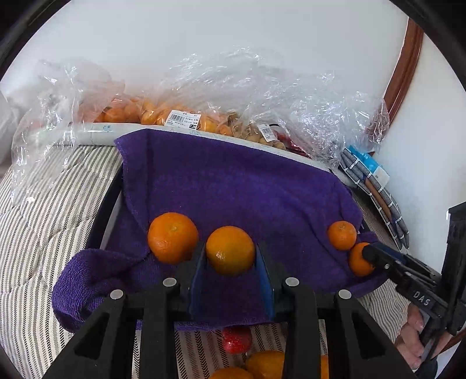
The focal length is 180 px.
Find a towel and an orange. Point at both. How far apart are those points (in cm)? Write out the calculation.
Towel: pixel (233, 189), depth ~ 21.7 cm
Orange: pixel (230, 250), depth ~ 10.6 cm
Offset across the image ~ 4.4 cm
Depth offset = 21.7 - 10.6 = 11.1 cm
Distance = sqrt(offset across the image**2 + depth offset**2) = sqrt(4.4**2 + 11.1**2) = 11.9 cm
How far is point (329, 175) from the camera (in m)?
0.283
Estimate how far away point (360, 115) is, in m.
0.250
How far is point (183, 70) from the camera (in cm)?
26.8
